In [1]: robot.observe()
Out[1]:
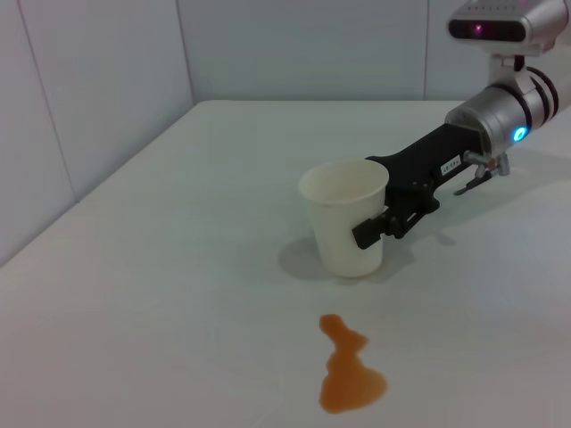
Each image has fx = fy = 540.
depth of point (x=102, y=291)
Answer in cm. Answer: Approx. 46.7cm.
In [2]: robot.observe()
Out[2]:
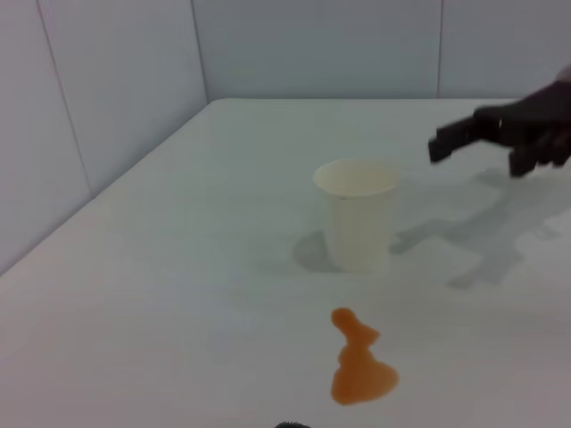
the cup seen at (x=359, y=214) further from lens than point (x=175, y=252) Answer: No.
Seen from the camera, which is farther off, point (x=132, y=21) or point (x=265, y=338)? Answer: Point (x=132, y=21).
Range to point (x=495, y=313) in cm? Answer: Approx. 41.2cm.
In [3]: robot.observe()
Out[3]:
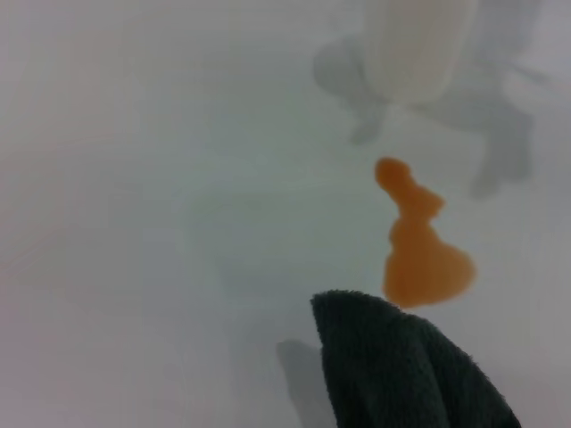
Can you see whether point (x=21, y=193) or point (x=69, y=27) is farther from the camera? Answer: Point (x=69, y=27).
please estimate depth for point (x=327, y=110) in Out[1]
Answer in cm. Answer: Approx. 85.5cm.
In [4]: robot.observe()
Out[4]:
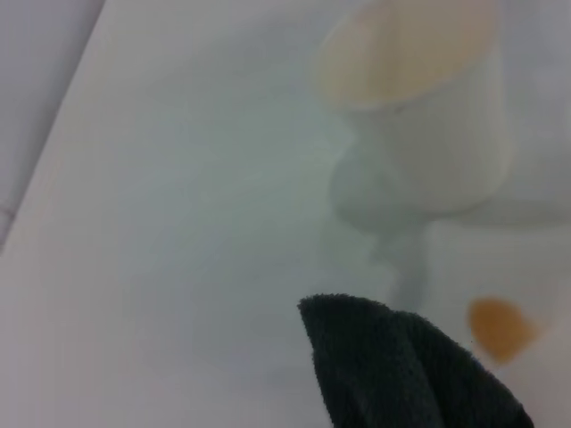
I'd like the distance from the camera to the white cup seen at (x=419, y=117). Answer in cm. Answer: Approx. 20.3cm.
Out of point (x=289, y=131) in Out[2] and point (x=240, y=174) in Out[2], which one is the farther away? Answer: Point (x=289, y=131) in Out[2].
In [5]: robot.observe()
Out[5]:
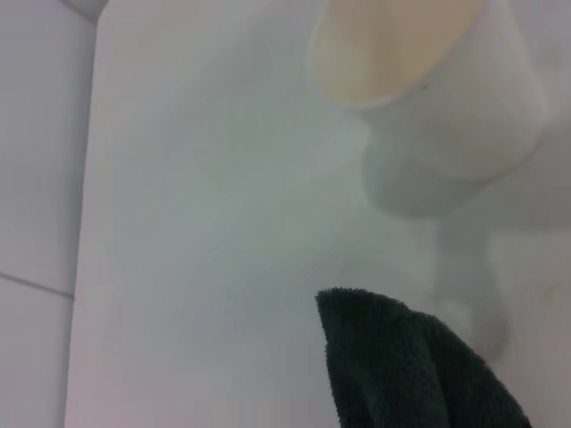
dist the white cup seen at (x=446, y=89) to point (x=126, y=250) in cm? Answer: Approx. 29.1cm.
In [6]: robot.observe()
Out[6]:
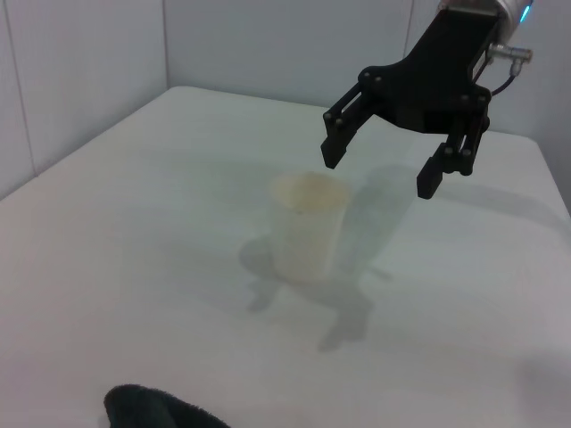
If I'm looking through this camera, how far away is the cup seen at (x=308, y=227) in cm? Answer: Approx. 44.3cm.
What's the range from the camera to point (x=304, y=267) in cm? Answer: Approx. 46.8cm.
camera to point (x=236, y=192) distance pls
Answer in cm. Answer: Approx. 61.8cm.
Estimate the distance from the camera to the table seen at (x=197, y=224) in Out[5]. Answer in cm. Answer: Approx. 35.8cm.
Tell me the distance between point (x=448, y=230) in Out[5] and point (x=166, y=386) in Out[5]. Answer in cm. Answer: Approx. 18.5cm.
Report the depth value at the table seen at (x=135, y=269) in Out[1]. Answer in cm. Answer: Approx. 49.5cm.
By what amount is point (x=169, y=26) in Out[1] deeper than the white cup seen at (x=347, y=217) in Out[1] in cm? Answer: Approx. 40.7cm.
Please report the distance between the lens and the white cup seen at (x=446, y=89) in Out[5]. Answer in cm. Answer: Approx. 17.3cm.
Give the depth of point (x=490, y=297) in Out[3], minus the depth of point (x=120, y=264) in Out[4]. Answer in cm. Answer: -7.2cm.
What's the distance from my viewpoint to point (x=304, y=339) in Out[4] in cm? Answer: Approx. 23.9cm.
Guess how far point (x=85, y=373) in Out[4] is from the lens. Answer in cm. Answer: Approx. 28.5cm.
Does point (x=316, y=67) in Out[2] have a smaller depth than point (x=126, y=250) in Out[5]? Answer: No.
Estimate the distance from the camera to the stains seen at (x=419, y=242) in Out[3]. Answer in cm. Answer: Approx. 27.2cm.
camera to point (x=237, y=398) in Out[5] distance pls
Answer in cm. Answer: Approx. 27.7cm.
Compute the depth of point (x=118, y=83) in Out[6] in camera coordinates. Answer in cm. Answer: Approx. 77.0cm.
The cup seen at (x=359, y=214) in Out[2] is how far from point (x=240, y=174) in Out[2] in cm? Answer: Approx. 26.2cm.
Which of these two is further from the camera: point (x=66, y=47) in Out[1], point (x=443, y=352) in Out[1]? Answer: Point (x=66, y=47) in Out[1].
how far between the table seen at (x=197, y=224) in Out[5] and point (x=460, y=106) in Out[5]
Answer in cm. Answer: Approx. 21.5cm.
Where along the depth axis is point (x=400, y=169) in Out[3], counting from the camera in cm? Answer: Approx. 30.3cm.
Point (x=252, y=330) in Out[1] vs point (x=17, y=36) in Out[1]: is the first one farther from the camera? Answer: No.
